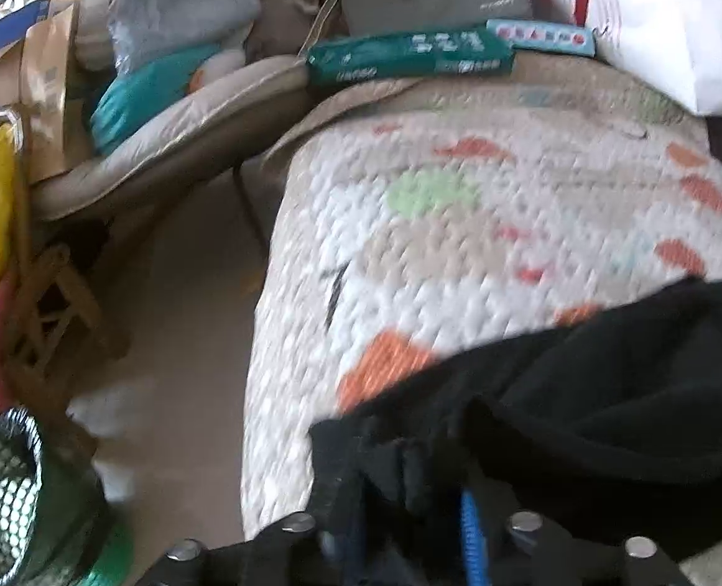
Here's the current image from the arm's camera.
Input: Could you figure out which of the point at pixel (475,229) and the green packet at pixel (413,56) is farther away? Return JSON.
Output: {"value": "green packet"}
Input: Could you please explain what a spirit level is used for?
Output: A spirit level is used to check whether a surface is perfectly horizontal or vertical.
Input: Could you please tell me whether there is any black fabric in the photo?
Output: Yes, there is.
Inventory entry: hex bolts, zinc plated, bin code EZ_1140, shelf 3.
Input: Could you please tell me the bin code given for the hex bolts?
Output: The bin code for the hex bolts is EZ_1140.
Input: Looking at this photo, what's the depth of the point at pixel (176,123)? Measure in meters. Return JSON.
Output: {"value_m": 0.48}
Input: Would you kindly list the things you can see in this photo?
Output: There is a patterned quilted cover, a black cloth, a green box, a mesh basket, a wooden stool, a brown paper bag and a white bag.
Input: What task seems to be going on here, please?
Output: Handling a black cloth or garment on a bed.
